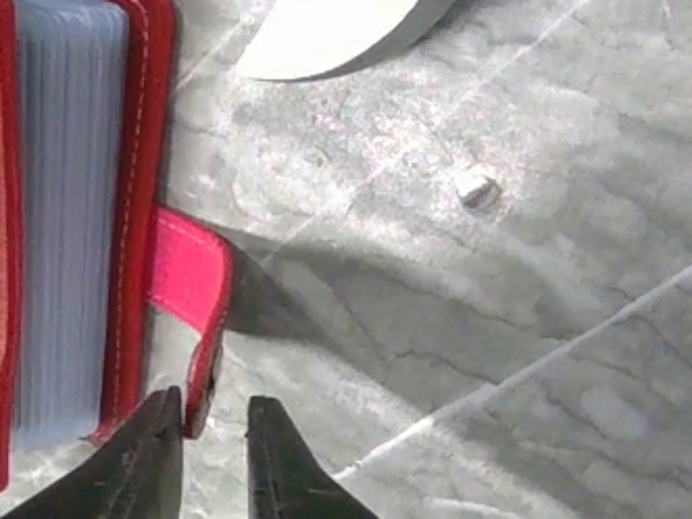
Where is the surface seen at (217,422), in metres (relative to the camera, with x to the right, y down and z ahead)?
(-0.027, 0.034, 0.187)

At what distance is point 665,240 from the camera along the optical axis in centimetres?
13.2

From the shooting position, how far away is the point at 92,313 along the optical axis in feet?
0.591

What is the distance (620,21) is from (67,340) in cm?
11.6

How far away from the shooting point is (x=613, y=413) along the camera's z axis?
0.470ft

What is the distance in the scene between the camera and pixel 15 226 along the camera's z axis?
6.19 inches

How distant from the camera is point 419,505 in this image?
16.7 cm

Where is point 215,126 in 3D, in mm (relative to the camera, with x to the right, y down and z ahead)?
(-24, -24, 166)

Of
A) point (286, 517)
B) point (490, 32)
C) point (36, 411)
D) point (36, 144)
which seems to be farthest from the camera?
point (36, 411)

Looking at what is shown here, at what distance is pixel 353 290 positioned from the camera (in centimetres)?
16.1

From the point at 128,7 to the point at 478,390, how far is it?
0.092 meters

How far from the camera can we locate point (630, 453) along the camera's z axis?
0.470ft

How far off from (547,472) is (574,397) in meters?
0.015

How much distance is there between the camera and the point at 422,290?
0.154 m

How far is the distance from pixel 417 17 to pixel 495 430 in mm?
69

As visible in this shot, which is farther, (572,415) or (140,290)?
(140,290)

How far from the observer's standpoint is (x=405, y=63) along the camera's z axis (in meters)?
0.144

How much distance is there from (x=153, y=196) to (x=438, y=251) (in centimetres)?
5.9

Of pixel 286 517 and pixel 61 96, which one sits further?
pixel 61 96

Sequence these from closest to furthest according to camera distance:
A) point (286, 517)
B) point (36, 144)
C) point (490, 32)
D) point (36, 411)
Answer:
point (286, 517) → point (490, 32) → point (36, 144) → point (36, 411)

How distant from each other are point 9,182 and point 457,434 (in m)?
0.089

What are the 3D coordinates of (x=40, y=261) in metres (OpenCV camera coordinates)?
(-0.058, 0.000, 0.166)

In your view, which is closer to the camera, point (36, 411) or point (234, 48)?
point (234, 48)
